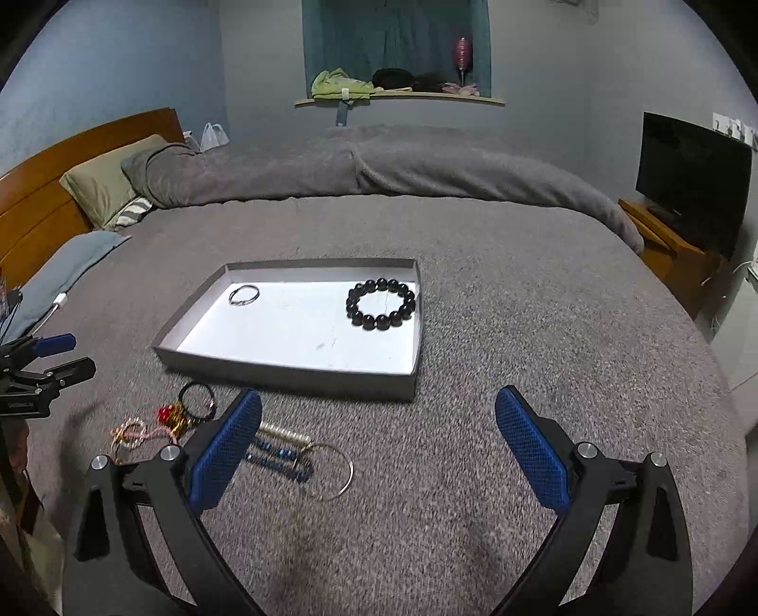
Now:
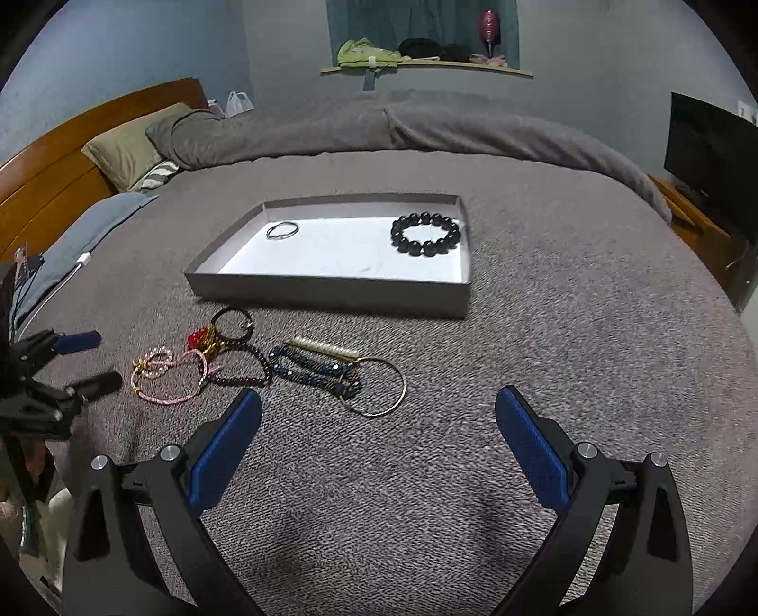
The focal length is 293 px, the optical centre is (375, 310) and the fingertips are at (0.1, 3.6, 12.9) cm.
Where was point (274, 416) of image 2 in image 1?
[238, 496]
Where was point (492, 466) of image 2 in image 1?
[432, 544]
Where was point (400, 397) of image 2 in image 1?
[347, 482]
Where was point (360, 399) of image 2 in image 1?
[312, 483]
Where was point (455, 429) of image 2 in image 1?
[397, 511]
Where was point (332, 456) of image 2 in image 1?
[290, 532]
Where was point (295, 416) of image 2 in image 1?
[256, 497]
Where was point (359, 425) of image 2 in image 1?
[311, 506]
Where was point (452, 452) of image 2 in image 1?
[395, 531]
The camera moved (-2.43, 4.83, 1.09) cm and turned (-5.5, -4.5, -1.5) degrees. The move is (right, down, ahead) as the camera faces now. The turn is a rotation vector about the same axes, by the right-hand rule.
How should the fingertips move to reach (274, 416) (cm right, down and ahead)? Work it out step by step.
Same point in image 1: (238, 496)
Lens distortion: too large to triangulate
Depth by eye ≈ 18.0 cm
Right of the camera ≈ -6.8 cm
Down from the camera ≈ 7.1 cm
Offset = (right, down, depth) − fingertips = (-6.8, 7.1, 18.0) − (0.1, 3.6, 12.9) = (-6.9, 3.5, 5.1) cm
If I closed now, would that point be between the fingertips? no
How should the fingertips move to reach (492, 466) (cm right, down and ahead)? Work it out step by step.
Same point in image 1: (432, 544)
Lens distortion: too large to triangulate
Depth by eye ≈ 14.6 cm
Right of the camera ≈ 7.0 cm
Down from the camera ≈ 9.3 cm
Offset = (right, down, depth) − fingertips = (7.0, 9.3, 14.6) − (0.1, 3.6, 12.9) = (6.9, 5.7, 1.7) cm
If I closed now, would that point be between the fingertips? no
